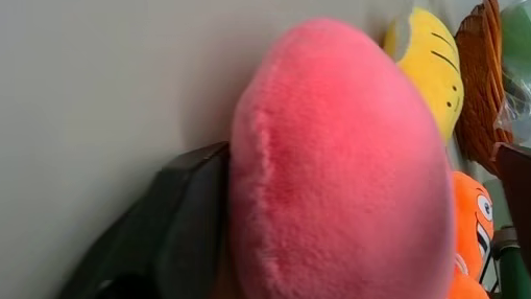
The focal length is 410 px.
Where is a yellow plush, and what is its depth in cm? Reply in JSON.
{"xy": [419, 43], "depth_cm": 23.3}
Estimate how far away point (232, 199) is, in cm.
8.3
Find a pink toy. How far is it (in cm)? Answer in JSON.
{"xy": [343, 234], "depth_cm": 7.9}
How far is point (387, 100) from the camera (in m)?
0.097
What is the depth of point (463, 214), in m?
0.284
